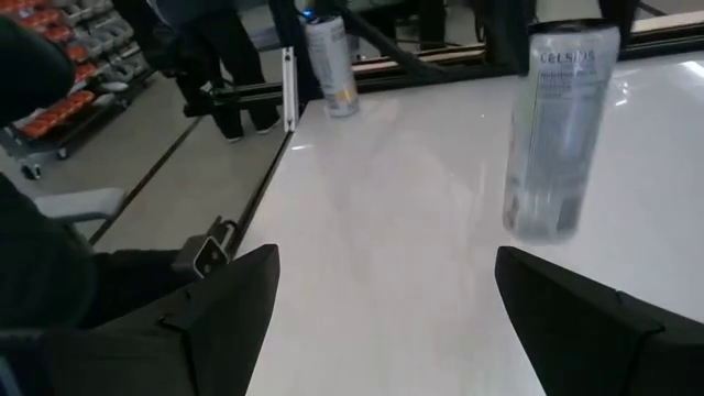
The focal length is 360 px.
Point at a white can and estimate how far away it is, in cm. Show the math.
Position in the image: (326, 36)
Edge pixels: (313, 71), (351, 64)
Span in pixels = sqrt((351 - 313)^2 + (71 - 64)^2) = 39 px
Actual span ≈ 6.3 cm
Depth = focal length * actual span / span in pixels = 360 * 6.3 / 39 = 58.2 cm
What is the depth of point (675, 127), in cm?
44.2
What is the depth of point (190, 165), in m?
2.500
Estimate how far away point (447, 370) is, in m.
0.268
